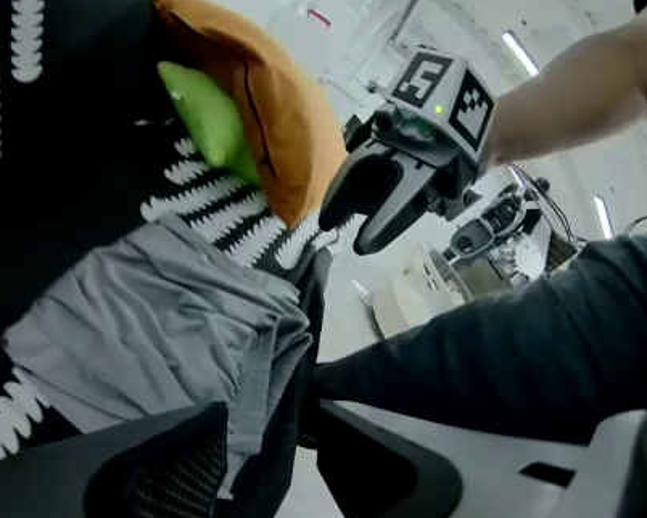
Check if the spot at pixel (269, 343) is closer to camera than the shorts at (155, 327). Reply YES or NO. NO
